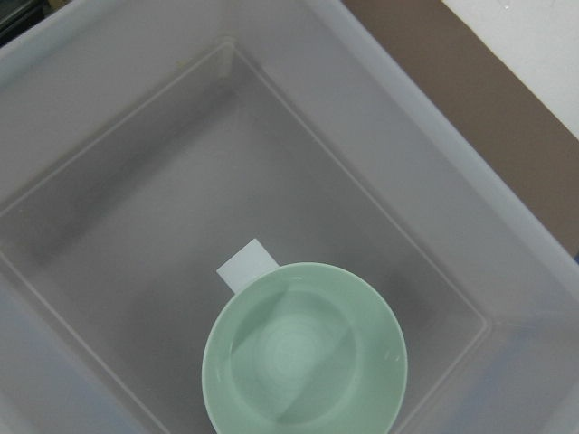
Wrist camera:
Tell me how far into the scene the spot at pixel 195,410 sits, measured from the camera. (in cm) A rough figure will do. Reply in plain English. Depth: 28 cm.
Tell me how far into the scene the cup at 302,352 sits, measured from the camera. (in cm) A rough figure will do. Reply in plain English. Depth: 29 cm.
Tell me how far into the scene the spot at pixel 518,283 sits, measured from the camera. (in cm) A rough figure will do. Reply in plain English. Depth: 26 cm.
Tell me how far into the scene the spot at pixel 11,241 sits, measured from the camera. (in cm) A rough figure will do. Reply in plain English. Depth: 27 cm.
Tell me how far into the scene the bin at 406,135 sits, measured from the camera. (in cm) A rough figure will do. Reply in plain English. Depth: 24 cm.
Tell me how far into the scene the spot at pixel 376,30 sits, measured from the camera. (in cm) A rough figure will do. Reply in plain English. Depth: 35 cm.
